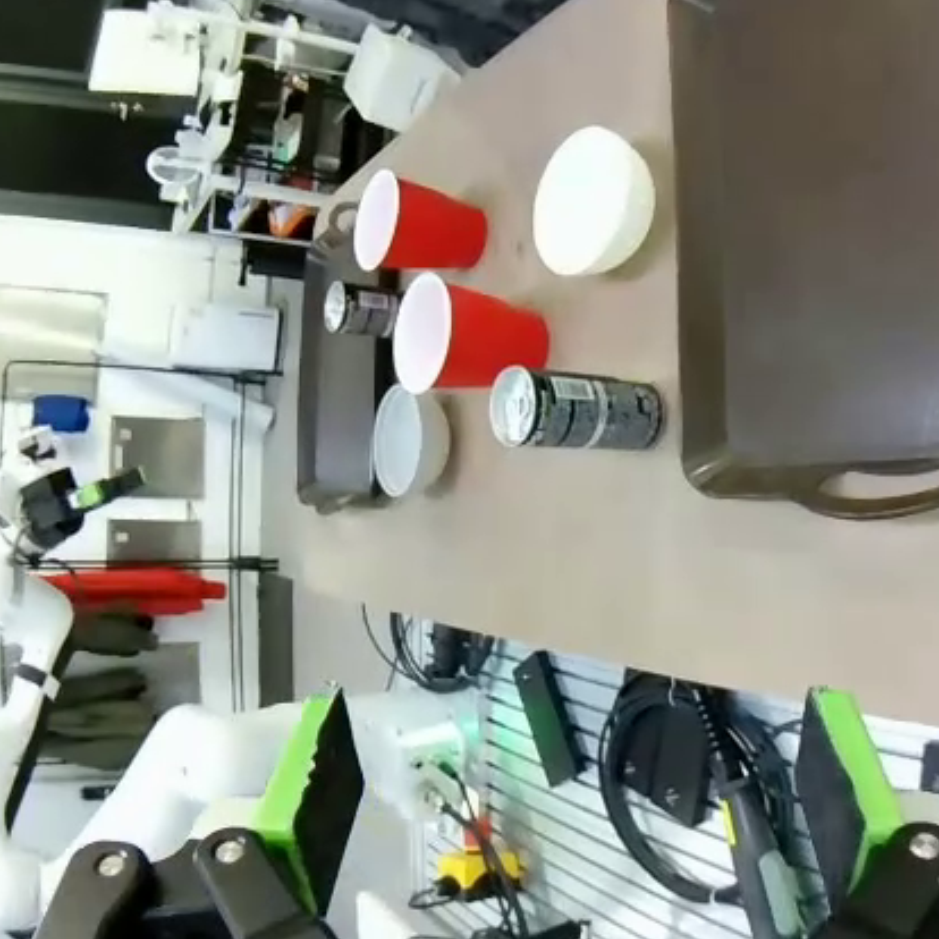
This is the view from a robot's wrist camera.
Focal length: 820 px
**Is the cup located at (457, 336) small enough across to fit a 30 mm opening? (yes/no)**
No

**Work out how long the can located at (543, 409) is. Use mm.**
122 mm

**Estimate the physical length of the cup located at (457, 336) from the picture. Use mm.**
129 mm

**Estimate the can located at (543, 409)'s real width, not how big it looks in the image. Use mm.**
46 mm

